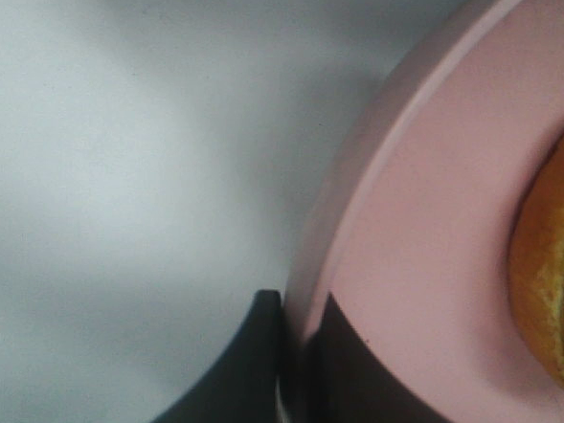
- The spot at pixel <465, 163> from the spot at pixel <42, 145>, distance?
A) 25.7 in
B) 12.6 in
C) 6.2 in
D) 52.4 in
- C
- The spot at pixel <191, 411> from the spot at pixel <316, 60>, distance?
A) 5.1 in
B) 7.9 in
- B
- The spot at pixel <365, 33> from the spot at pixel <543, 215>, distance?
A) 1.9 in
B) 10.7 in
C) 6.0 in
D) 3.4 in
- C
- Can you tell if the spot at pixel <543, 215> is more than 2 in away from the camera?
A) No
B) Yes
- B
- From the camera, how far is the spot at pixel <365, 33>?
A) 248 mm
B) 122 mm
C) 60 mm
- A
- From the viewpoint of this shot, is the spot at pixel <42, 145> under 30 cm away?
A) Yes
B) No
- A
